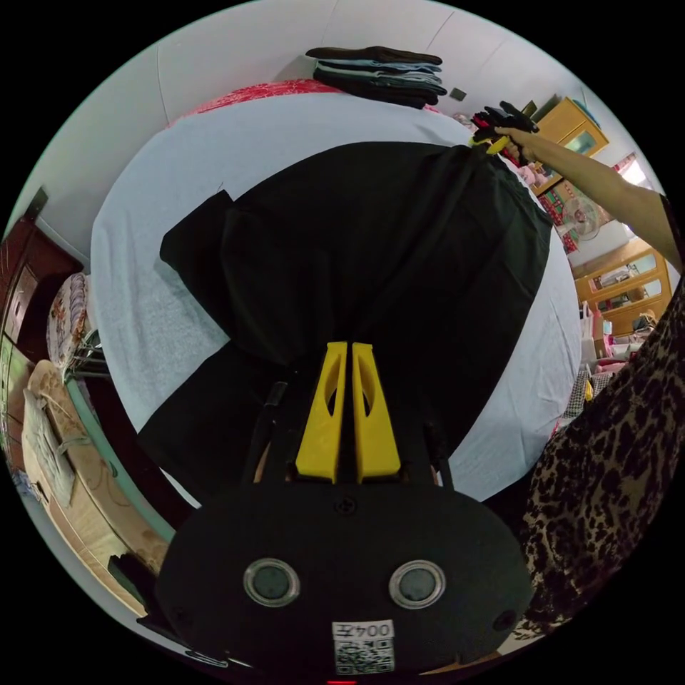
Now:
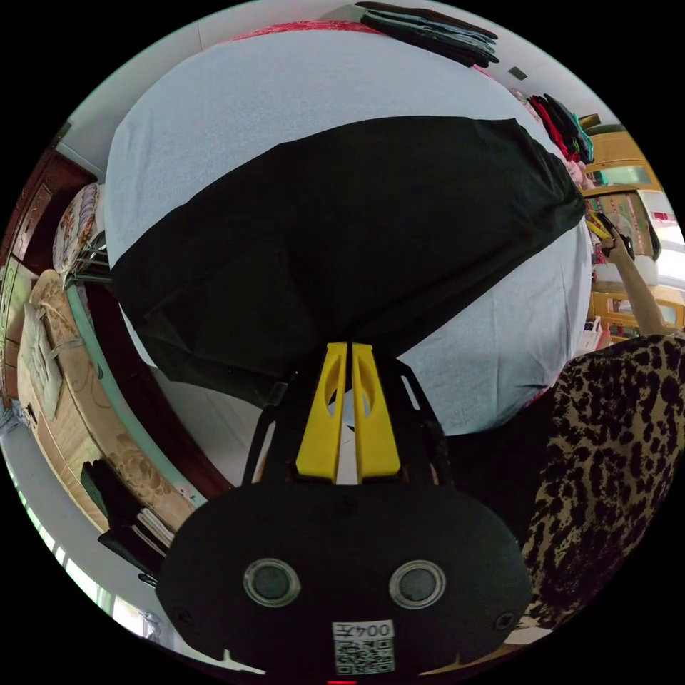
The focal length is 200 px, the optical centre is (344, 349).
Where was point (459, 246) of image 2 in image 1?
[477, 347]
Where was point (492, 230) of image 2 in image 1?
[498, 313]
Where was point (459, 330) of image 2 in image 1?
[486, 419]
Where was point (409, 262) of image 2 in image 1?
[442, 385]
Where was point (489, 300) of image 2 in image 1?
[505, 379]
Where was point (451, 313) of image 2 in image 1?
[478, 410]
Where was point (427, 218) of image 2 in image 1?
[449, 335]
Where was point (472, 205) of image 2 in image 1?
[479, 298]
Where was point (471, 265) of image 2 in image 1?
[488, 360]
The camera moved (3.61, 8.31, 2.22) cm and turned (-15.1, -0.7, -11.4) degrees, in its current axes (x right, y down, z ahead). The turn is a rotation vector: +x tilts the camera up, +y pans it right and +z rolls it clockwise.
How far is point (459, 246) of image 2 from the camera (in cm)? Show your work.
Same point in image 1: (477, 347)
Lens distortion: too large to triangulate
Depth ≈ 17.1 cm
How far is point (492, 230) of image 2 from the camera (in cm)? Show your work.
Same point in image 1: (498, 313)
Lens distortion: too large to triangulate
Depth ≈ 17.7 cm
